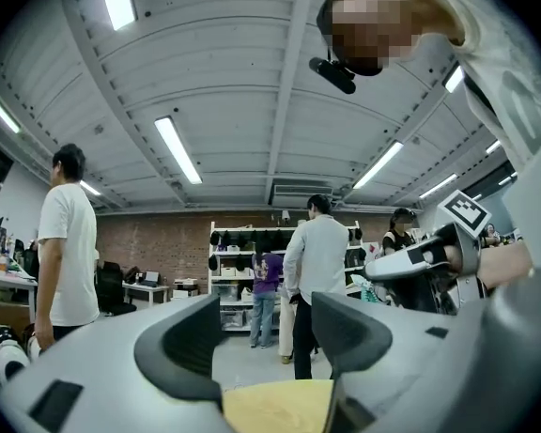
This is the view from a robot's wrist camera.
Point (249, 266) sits 2.3 m from the camera.
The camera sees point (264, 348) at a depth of 1.5 m.
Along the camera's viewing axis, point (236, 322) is 1.9 m out.
